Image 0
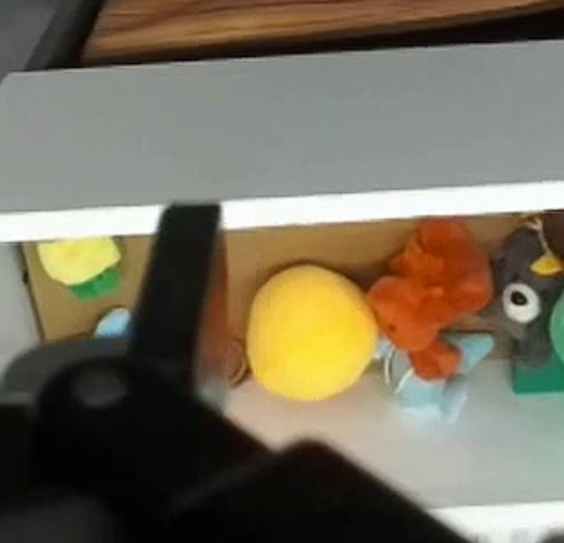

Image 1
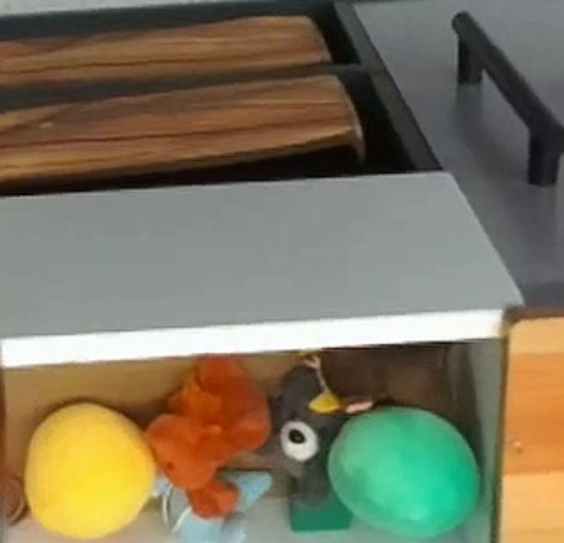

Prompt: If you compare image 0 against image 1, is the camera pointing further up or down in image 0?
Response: down

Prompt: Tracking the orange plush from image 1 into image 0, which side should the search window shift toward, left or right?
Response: right

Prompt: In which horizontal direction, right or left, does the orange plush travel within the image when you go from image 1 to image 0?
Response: right

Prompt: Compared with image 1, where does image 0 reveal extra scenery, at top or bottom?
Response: bottom

